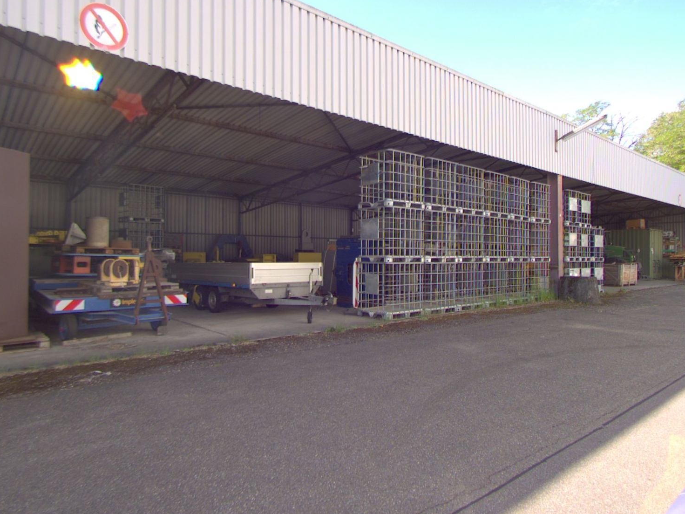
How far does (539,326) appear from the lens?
30.3ft

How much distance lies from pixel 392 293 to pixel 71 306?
281 inches

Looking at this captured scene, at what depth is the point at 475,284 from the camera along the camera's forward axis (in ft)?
39.3

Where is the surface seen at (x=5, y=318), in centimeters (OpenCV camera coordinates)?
(-455, 79, 622)

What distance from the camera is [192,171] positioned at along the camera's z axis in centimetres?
1846

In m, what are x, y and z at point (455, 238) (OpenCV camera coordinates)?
(2.69, -0.43, 11.07)

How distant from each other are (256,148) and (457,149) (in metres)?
7.62

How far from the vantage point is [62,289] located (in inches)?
278

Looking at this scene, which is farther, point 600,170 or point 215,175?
point 215,175

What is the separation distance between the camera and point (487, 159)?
19.5 metres

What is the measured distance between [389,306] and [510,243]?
5.84 meters

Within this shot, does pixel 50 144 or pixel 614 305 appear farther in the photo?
pixel 50 144

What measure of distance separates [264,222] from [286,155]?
7542mm

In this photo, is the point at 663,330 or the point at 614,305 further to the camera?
the point at 614,305

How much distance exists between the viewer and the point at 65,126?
42.7 ft

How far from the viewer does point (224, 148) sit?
15837mm

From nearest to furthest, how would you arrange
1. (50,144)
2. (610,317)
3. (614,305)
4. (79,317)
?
(79,317) < (610,317) < (614,305) < (50,144)

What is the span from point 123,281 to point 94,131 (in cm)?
838

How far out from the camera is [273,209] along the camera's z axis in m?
24.4

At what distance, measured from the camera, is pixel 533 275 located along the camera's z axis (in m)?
13.6

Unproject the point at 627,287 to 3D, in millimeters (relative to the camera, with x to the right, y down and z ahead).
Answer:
(10838, 1107, 17703)

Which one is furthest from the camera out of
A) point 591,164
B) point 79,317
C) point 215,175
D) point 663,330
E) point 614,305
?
point 215,175

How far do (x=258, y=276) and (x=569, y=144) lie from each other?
452 inches
